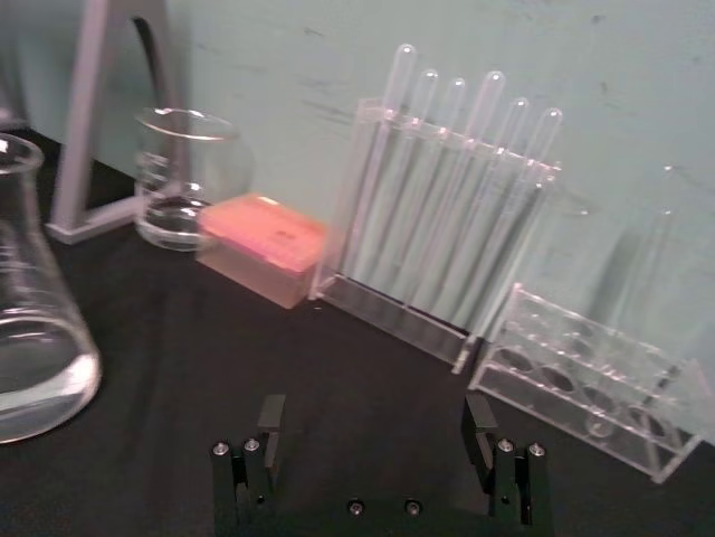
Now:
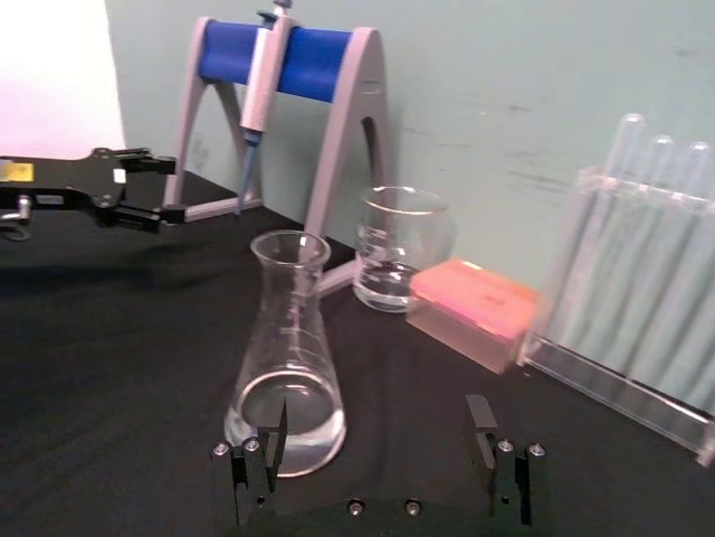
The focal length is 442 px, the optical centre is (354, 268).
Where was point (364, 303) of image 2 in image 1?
[151, 243]
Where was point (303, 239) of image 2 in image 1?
[3, 144]
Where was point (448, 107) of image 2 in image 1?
[240, 24]
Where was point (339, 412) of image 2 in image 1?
[87, 357]
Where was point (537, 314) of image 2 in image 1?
[328, 248]
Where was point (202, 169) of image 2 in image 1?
out of view
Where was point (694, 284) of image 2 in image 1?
[459, 217]
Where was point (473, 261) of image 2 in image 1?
[270, 196]
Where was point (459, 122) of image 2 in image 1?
[252, 42]
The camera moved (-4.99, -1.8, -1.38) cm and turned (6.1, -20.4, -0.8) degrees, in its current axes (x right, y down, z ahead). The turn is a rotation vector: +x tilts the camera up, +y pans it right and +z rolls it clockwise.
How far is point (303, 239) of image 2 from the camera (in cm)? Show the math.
Match in image 1: (3, 144)
Lens distortion: small
Without the rotation = (3, 144) rotated by (-6.1, 20.4, 0.8) degrees = (215, 208)
Shift in x = 215 − 303 = -88 px
Pixels from centre = 215 − 354 = -139 px
Depth = (focal length × move right − pixels from centre × move ahead) ÷ shift = (442 × (-4.99) − (-139) × (-1.38)) ÷ (-88) = (-2205.58 − 191.82) ÷ (-88) = -2397.4 ÷ (-88) = 27.2 cm
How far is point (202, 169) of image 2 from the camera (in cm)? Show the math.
Match in image 1: out of view, so can't triangulate
Estimated depth ≈ 84.7 cm
